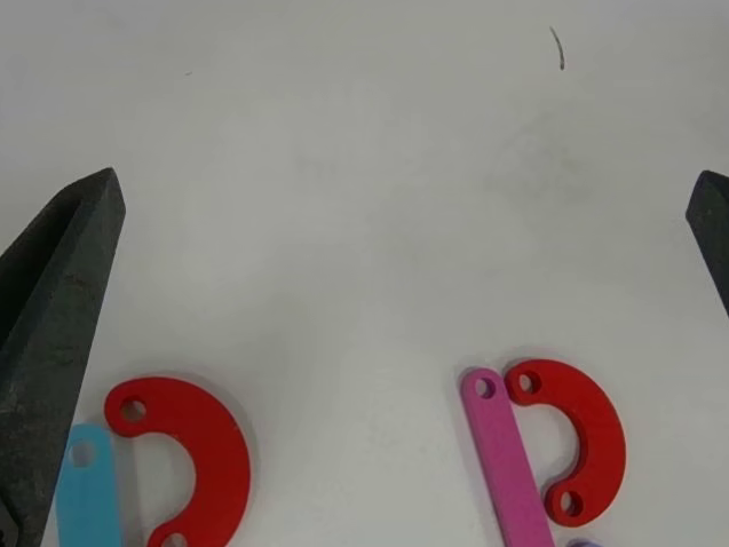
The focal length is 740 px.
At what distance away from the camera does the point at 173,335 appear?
11.54 inches

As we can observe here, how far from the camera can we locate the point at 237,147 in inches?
12.82

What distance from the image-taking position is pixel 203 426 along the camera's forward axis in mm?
278

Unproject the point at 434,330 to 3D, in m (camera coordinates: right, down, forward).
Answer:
(0.030, 0.024, 0.321)

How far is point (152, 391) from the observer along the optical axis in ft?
0.91

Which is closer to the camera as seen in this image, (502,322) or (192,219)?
(192,219)

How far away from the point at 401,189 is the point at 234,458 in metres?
0.14

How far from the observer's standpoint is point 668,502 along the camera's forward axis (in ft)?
1.06

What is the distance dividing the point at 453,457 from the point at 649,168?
0.18 m

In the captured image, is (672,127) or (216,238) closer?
(216,238)

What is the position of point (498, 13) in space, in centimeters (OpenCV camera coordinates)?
(7.2, -14.0, 38.9)

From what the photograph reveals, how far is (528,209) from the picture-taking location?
1.157 feet

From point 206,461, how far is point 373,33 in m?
0.22

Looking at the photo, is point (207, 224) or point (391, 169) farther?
point (391, 169)

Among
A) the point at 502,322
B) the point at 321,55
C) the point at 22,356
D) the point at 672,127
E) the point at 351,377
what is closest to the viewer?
the point at 22,356

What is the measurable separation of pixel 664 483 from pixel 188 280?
22.0 centimetres

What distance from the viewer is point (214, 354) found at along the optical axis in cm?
29.5

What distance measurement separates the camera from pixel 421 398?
310 mm

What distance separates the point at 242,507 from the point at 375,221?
132mm

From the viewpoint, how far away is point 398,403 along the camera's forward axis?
0.31m

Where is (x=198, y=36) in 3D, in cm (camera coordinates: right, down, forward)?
(-7.8, -11.2, 34.0)

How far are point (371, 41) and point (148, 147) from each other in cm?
12.4

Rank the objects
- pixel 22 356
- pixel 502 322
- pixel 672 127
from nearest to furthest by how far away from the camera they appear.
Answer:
pixel 22 356
pixel 502 322
pixel 672 127
